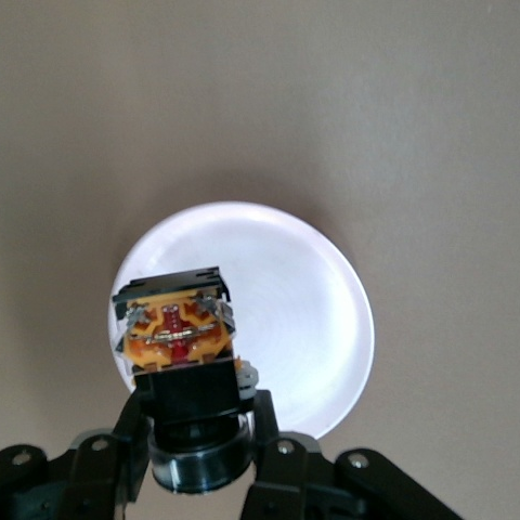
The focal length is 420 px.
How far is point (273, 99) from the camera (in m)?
0.270
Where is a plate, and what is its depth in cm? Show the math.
Position in the image: (299, 300)
Edge pixels: (164, 221), (366, 383)
Size in pixels = sqrt((366 - 164)^2 + (383 - 221)^2) = 259 px
Actual size ≈ 17.3 cm
Depth = focal length * actual size / size in pixels = 420 * 17.3 / 259 = 28.1 cm
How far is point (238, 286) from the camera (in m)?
0.291
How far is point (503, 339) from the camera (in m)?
0.273
